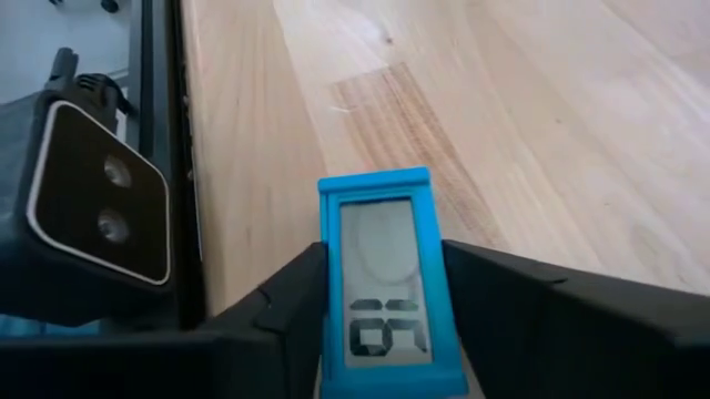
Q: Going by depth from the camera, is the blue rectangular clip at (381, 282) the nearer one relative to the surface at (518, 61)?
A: yes
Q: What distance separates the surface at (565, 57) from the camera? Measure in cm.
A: 14.0 centimeters.
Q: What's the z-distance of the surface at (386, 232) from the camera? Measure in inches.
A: Around 4.1 inches.
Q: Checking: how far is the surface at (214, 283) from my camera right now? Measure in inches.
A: 4.6 inches.
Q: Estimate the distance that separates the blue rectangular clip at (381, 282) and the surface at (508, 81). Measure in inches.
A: About 3.7 inches apart.
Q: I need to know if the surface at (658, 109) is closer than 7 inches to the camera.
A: yes
